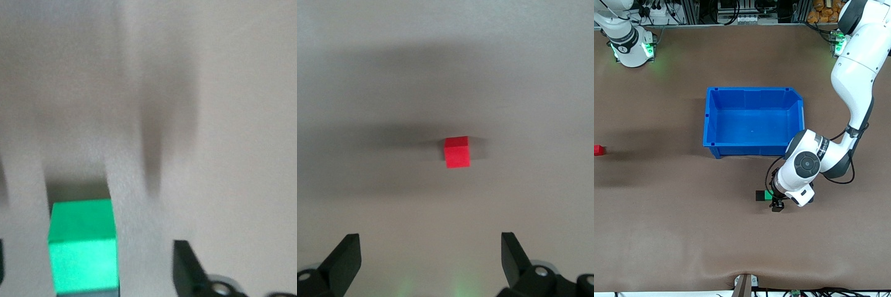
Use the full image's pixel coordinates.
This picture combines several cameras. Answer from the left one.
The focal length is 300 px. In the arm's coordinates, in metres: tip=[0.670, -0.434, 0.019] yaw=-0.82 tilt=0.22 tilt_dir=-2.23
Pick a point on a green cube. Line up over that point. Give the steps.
Green cube: at (81, 254)
Going straight down, the gripper lands at: (88, 260)
Error right in the picture ≈ -0.002 m
Error up in the picture ≈ 0.017 m
Picture right, in the arm's axes = (cos(yaw), sin(yaw)) = (cos(-0.82), sin(-0.82)) = (0.682, -0.731)
Picture up, in the arm's axes = (-sin(yaw), cos(yaw)) = (0.731, 0.682)
Move = error right · picture right + error up · picture up = -0.002 · (0.682, -0.731) + 0.017 · (0.731, 0.682) = (0.011, 0.013) m
Goal = tip + move = (0.670, -0.434) + (0.011, 0.013) = (0.681, -0.421) m
Distance to move = √(0.011² + 0.013²) = 0.017 m
Lined up to begin with (within 0.02 m)? 0.017 < 0.02, so yes
